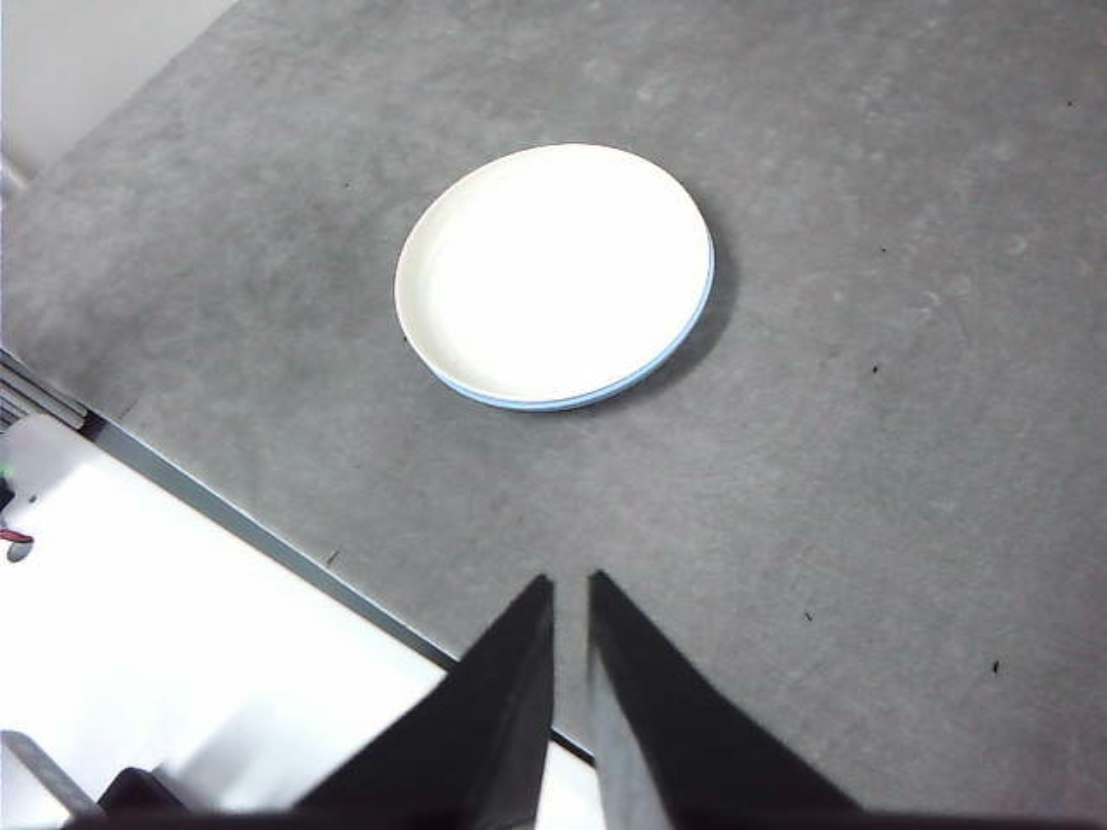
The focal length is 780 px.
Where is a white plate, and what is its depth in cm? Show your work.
Location: (556, 272)
Edge pixels: (414, 347), (694, 207)
Size in the image = √((694 − 414)² + (347 − 207)²) = 313 px
Actual size ≈ 19.8 cm
Depth = focal length × actual size ÷ size in the image = 780 × 19.8 ÷ 313 = 49.3 cm
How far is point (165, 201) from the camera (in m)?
0.677
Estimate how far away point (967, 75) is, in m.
0.535
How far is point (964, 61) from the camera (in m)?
0.542
